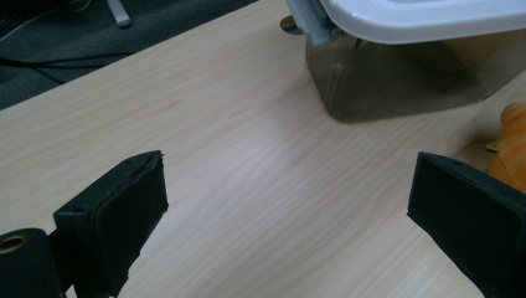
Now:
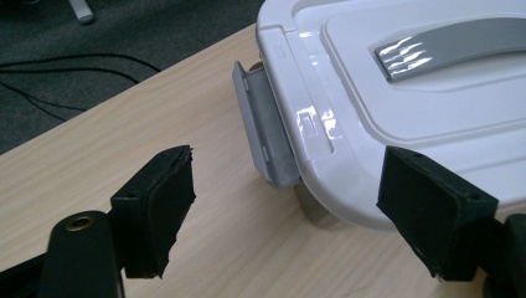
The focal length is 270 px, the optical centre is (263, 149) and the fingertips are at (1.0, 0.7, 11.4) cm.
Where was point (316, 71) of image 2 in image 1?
out of view
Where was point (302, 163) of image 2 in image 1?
[330, 7]
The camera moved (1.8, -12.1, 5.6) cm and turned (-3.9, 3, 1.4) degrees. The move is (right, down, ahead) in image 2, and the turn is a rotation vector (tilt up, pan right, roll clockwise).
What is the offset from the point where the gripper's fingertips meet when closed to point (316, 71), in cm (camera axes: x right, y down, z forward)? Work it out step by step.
Same point in image 1: out of view, so can't triangulate
Depth by eye ≈ 15.9 cm
Right of the camera = (x - centre x) * depth / focal length = (316 - 263) * 15.9 / 270 = 3.1 cm
Down from the camera = (y - centre y) * depth / focal length = (71 - 149) * 15.9 / 270 = -4.6 cm
Offset = (right, down, depth) - fingertips = (3.1, -4.6, 15.9) - (1.0, 0.7, 11.4) = (2.1, -5.3, 4.5) cm
Between the fingers? no
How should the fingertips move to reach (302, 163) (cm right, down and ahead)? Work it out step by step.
Same point in image 1: (330, 7)
Lens distortion: small
Corrected for the turn = (330, 7) rotated by (3.9, -3, -1.4) degrees = (314, -17)
Shift in y = -17 - 163 = -180 px
Pixels from centre = -17 - 149 = -166 px
Depth = (focal length * move down - pixels from centre * move ahead) / shift = (270 * (-12.1) - (-166) * 5.6) / (-180) = (-3267 - (-929.6)) / (-180) = -2337.4 / (-180) = 13.0 cm
Right of the camera = (x - centre x) * depth / focal length = (302 - 263) * 13.0 / 270 = 1.9 cm
Down from the camera = (y - centre y) * depth / focal length = (163 - 149) * 13.0 / 270 = 0.7 cm
Offset = (right, down, depth) - fingertips = (1.9, 0.7, 13.0) - (1.0, 0.7, 11.4) = (0.9, 0.0, 1.6) cm
Between the fingers? no
